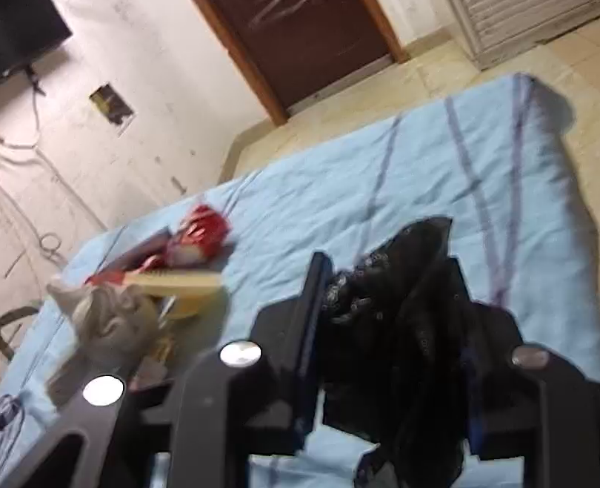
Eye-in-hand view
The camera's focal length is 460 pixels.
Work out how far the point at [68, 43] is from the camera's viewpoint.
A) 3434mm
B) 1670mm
B
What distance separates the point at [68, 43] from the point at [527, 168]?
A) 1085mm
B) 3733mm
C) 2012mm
C
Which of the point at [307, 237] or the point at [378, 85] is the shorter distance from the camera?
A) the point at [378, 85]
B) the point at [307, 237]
B
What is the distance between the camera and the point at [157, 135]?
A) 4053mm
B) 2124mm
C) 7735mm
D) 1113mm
B
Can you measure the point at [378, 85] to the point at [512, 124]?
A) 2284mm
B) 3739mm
A
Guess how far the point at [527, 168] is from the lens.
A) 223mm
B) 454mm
A
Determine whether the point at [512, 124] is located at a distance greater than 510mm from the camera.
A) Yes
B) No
B
